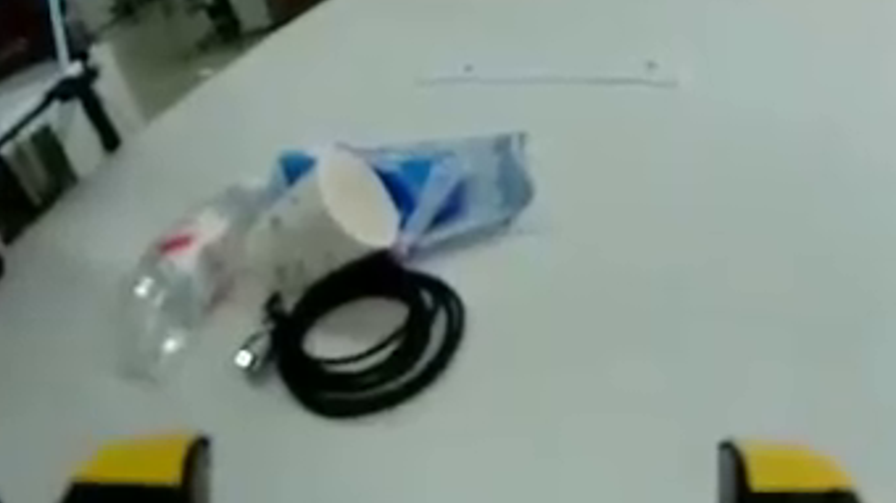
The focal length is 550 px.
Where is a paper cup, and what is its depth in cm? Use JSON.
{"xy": [338, 217], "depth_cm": 29.7}
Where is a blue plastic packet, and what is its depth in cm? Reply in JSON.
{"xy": [457, 190], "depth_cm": 39.7}
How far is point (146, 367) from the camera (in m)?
0.333
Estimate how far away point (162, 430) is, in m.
0.285
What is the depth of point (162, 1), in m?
5.004
